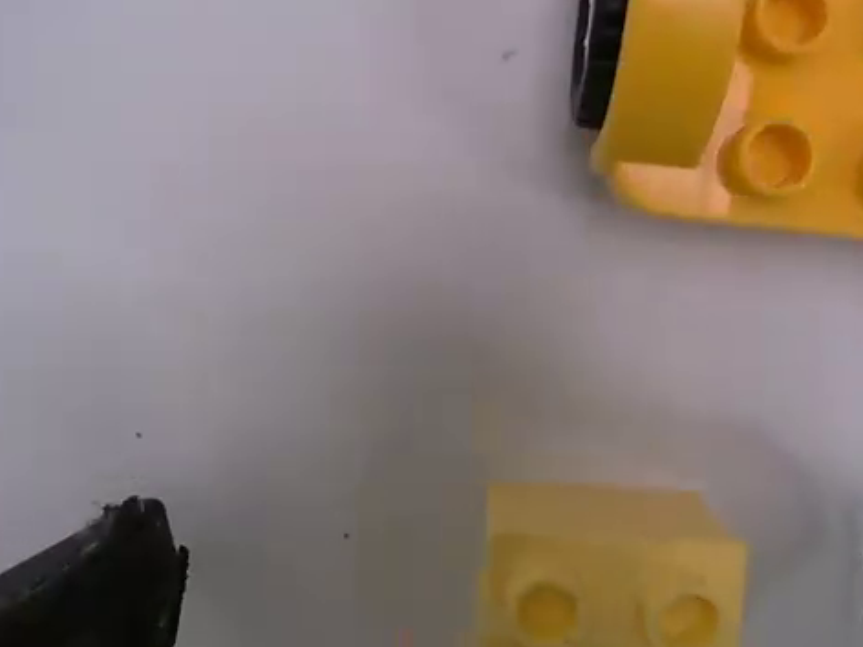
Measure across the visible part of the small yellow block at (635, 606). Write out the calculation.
Actual size: about 3.1 cm
Endpoints: (480, 597), (743, 613)
Size in pixels = sqrt((743 - 480)^2 + (613 - 597)^2) = 263 px
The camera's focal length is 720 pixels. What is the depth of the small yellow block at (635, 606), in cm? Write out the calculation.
Distance from the camera = focal length * actual size / size in pixels = 720 * 3.1 / 263 = 8.5 cm
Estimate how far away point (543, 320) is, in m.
0.104
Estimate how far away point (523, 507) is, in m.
0.094
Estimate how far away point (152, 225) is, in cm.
10.2
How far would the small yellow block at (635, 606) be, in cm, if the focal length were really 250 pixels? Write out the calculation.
Distance from the camera = focal length * actual size / size in pixels = 250 * 3.1 / 263 = 2.9 cm
